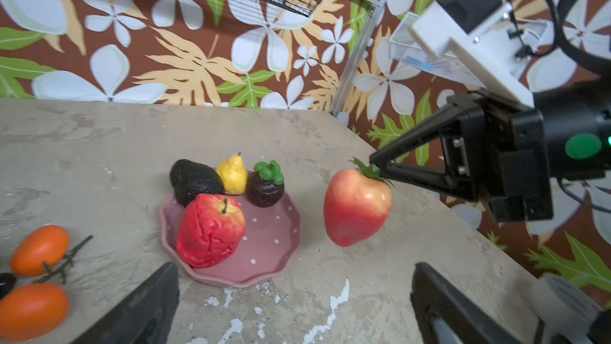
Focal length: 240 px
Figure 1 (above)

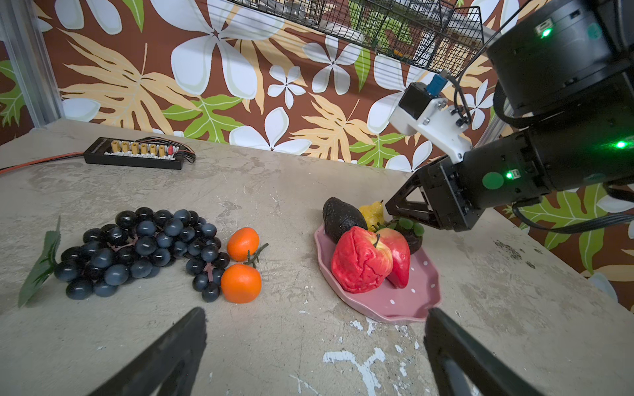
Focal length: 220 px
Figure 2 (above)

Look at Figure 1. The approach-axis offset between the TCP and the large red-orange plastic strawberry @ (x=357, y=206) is 10.0 cm.
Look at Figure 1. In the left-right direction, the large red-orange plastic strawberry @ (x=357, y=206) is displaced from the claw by 5.7 cm right.
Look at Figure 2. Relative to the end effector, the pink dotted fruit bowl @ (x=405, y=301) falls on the right.
